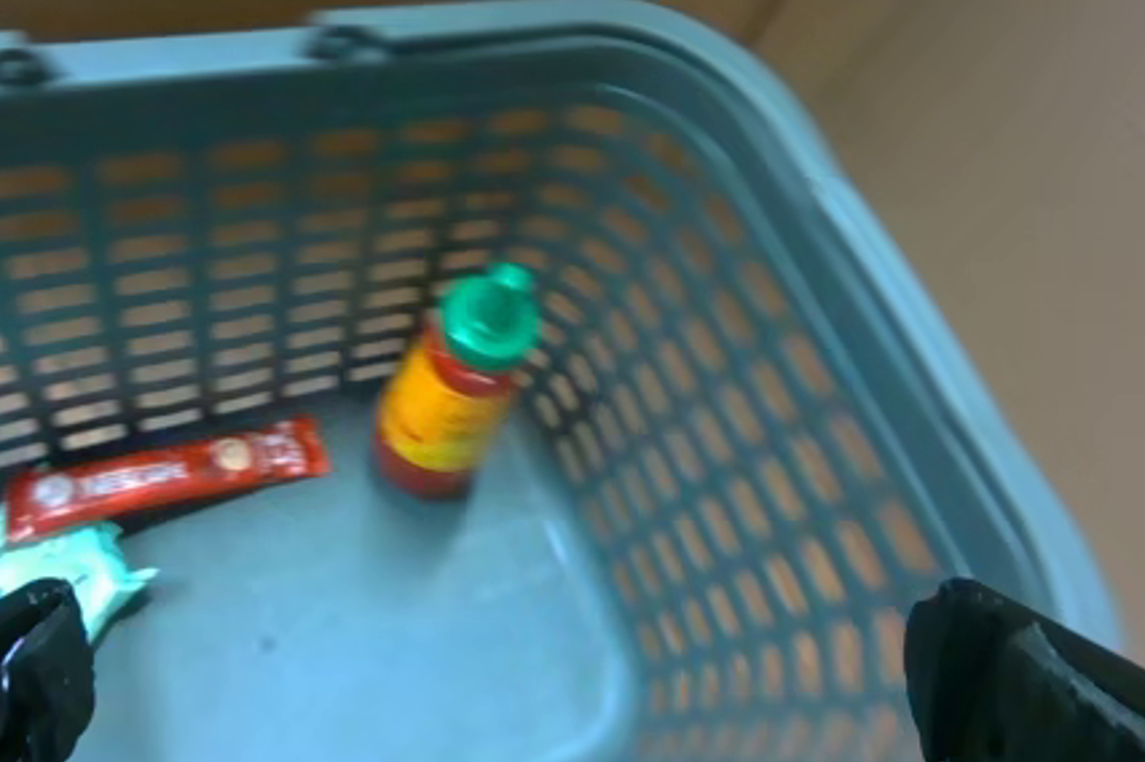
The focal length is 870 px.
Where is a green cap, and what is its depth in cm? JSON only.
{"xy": [489, 312], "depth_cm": 35.3}
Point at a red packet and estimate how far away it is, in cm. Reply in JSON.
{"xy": [207, 468], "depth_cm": 43.0}
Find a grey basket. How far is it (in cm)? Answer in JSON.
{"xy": [46, 250], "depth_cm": 30.6}
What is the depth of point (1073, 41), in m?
0.493
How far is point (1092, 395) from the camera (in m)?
0.530
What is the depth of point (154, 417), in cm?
42.3
